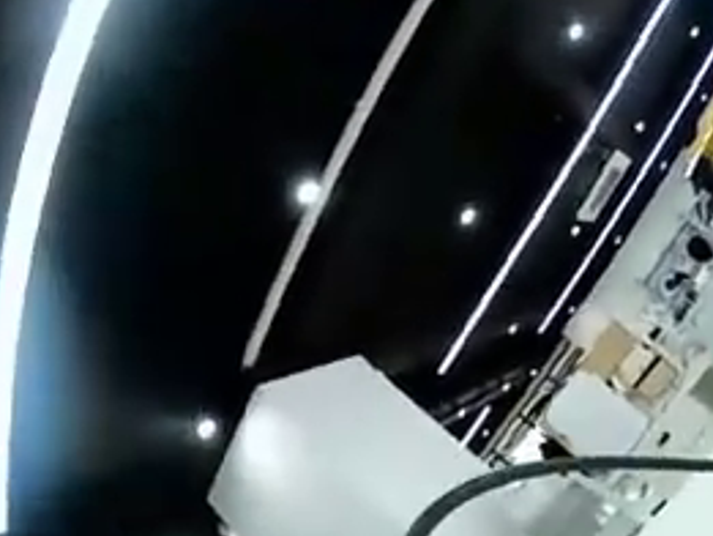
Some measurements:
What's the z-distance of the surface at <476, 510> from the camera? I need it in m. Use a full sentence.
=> The distance from the camera to the surface at <476, 510> is 3.04 m.
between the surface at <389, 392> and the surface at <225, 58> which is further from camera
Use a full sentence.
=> Of the two, the surface at <389, 392> and the surface at <225, 58>, the farther is the surface at <389, 392>.
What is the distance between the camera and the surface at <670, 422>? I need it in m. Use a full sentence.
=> The camera sees the surface at <670, 422> at a depth of 2.00 m.
